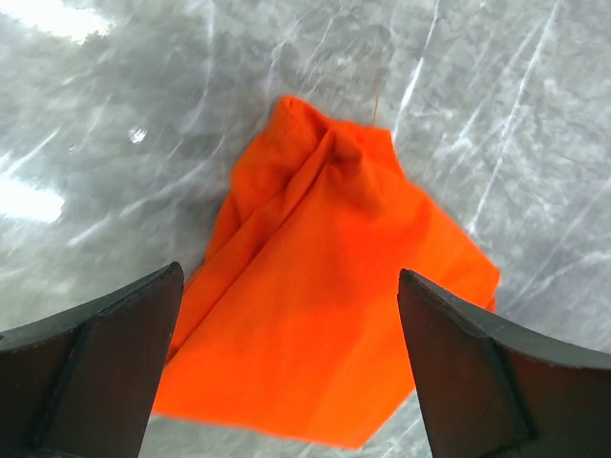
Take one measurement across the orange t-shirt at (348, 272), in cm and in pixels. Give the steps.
Real span ≈ 21.6 cm
Edges: (290, 438), (393, 147)
Span in pixels = √((393 − 290)² + (438 − 147)²) = 309 px
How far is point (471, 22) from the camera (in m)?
0.235
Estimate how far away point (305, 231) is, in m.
0.205
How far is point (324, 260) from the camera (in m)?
0.216
